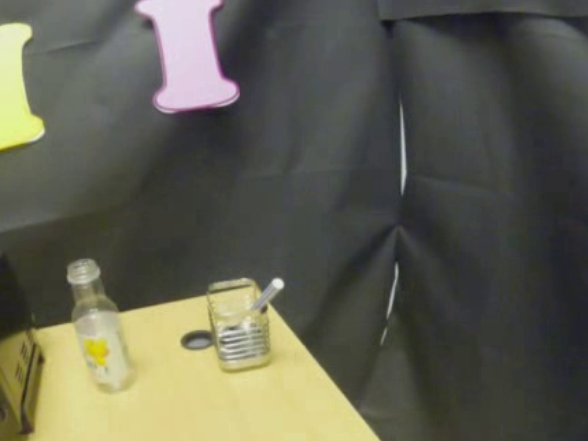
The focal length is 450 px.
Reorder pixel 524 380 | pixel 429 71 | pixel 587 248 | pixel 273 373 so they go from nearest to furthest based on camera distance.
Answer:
pixel 273 373
pixel 587 248
pixel 524 380
pixel 429 71

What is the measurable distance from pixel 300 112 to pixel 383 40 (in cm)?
31.0

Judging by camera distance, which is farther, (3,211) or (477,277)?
(477,277)

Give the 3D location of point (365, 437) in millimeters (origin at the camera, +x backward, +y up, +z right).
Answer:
(-411, -255, 85)

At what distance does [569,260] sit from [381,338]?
0.56 metres

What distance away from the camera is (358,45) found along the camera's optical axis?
2.992ft

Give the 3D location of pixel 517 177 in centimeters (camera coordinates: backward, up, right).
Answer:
(-74.4, 11.4, 41.5)

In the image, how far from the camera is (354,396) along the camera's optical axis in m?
1.07

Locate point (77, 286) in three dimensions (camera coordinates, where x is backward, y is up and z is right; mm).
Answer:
(-459, -79, -250)

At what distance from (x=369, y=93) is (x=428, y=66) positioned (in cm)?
15.5

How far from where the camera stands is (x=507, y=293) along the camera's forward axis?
2.574 ft

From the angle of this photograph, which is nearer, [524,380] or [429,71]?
[524,380]

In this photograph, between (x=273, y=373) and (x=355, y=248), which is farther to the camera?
(x=355, y=248)

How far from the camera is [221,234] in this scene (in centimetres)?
84.9

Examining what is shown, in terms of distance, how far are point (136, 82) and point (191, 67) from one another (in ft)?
0.35

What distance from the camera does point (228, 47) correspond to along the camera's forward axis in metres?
0.80

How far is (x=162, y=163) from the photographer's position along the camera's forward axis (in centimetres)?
78.6

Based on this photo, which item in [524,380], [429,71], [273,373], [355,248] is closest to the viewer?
[273,373]

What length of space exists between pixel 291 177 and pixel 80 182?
1.340 feet

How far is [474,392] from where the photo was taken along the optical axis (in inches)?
33.65

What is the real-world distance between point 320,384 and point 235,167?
0.50 metres

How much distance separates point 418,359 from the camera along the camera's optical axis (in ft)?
3.30

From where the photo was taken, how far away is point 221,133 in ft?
2.71
